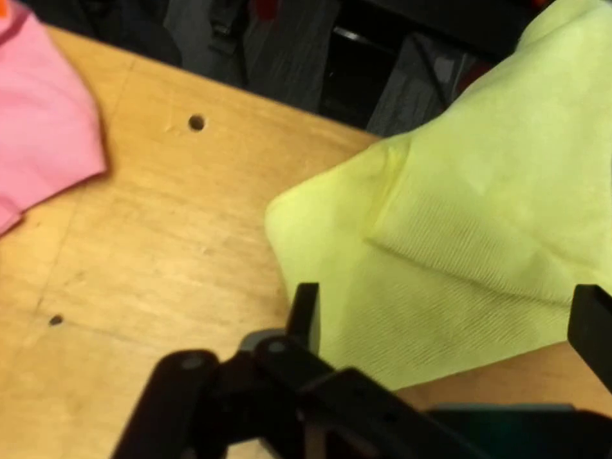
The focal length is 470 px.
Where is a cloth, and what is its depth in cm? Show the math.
Location: (446, 234)
Edges: (437, 117), (550, 343)
Size in the image = √((550 - 437)² + (343 - 117)²) = 253 px
Physical size ≈ 12.9 cm
Depth = focal length · physical size / size in the image = 470 · 12.9 / 253 = 24.0 cm
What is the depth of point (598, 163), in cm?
23.8
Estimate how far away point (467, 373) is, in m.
0.253
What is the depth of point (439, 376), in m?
0.242
